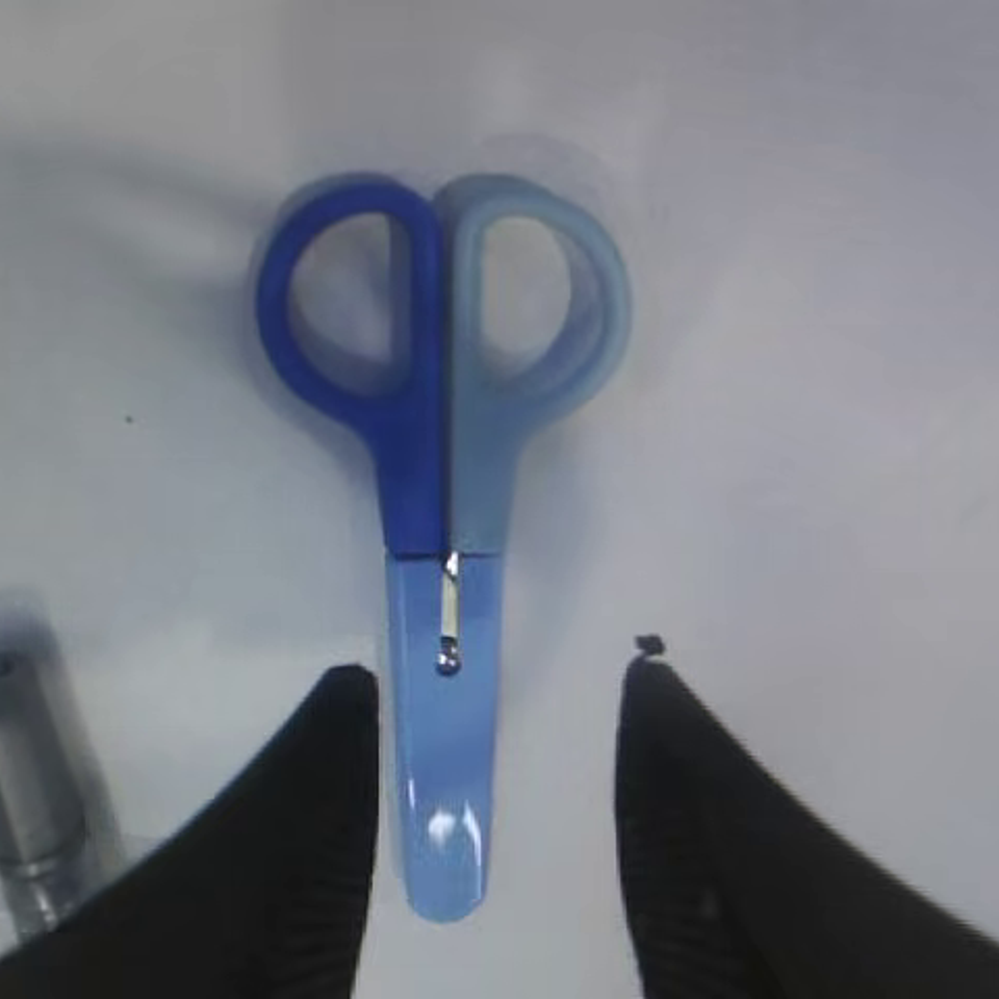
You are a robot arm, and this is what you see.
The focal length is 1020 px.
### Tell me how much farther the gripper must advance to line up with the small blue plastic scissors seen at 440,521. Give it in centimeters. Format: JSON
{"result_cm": 4.0}

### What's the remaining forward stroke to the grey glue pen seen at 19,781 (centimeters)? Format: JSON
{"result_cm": 2.6}

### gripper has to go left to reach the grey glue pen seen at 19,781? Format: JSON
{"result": true}

